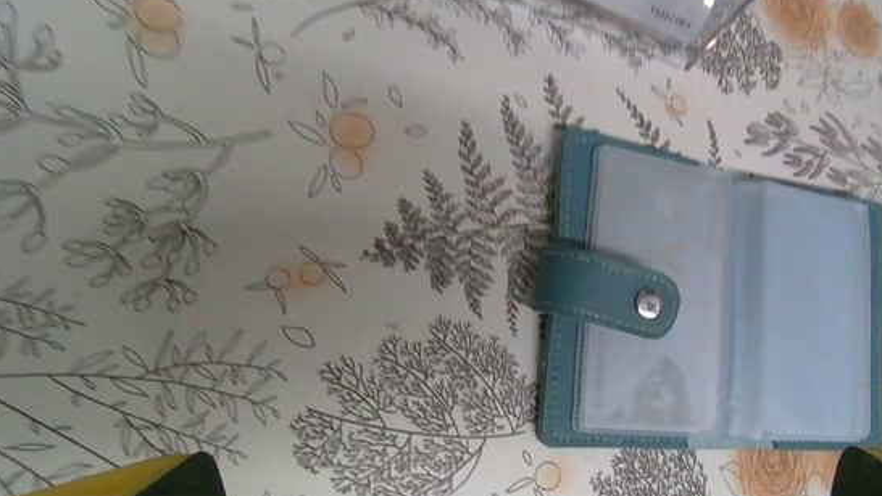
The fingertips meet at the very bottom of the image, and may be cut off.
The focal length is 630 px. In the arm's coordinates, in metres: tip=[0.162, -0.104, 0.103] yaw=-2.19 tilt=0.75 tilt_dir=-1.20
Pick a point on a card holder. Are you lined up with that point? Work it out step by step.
Card holder: pixel (711, 290)
Going straight down, the gripper lands at: (373, 421)
Error right in the picture ≈ 0.117 m
Error up in the picture ≈ 0.039 m
Picture right, in the arm's axes = (cos(yaw), sin(yaw)) = (cos(-2.19), sin(-2.19)) = (-0.580, -0.814)
Picture up, in the arm's axes = (-sin(yaw), cos(yaw)) = (0.814, -0.580)
Move = error right × picture right + error up × picture up = 0.117 × (-0.580, -0.814) + 0.039 × (0.814, -0.580) = (-0.036, -0.118) m
Target = tip + move = (0.162, -0.104) + (-0.036, -0.118) = (0.126, -0.222) m
Distance to move = √((-0.036)² + (-0.118)²) = 0.123 m
Lined up (within 0.02 m)? 0.123 ≥ 0.02, so no
